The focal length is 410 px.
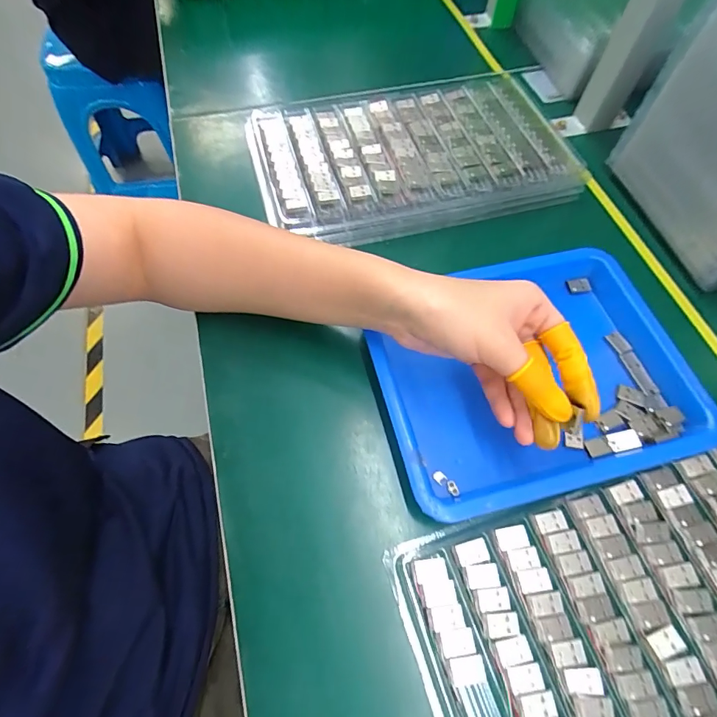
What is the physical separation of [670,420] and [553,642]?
0.546ft

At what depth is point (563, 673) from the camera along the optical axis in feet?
0.74

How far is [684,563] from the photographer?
251 millimetres

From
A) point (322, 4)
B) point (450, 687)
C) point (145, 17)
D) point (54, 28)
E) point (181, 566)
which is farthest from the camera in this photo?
point (54, 28)

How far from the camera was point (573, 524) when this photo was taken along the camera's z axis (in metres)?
0.26

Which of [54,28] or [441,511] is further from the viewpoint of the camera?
[54,28]

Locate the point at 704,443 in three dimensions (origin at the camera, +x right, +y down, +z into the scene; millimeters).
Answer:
(224, 55, 269)

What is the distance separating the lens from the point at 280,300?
11.35 inches

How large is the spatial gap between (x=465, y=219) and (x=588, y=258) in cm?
10.9

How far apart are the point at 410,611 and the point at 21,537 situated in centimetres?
22.4

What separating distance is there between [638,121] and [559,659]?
1.420ft

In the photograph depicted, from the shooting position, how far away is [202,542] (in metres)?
0.39

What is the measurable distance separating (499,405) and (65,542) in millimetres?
290

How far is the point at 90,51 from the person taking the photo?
0.91 metres

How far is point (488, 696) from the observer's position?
0.725 ft

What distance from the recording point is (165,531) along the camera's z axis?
35.6cm

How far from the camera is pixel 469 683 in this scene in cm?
22.3

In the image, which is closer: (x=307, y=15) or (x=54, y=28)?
(x=307, y=15)

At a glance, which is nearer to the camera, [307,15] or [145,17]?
[307,15]

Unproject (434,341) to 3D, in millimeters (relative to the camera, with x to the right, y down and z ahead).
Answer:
(45, -10, 245)

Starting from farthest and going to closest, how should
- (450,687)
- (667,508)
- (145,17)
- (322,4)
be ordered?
(145,17) > (322,4) > (667,508) > (450,687)

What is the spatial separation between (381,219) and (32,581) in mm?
345

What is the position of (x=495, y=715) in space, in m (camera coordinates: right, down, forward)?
(0.072, 0.188, 0.218)
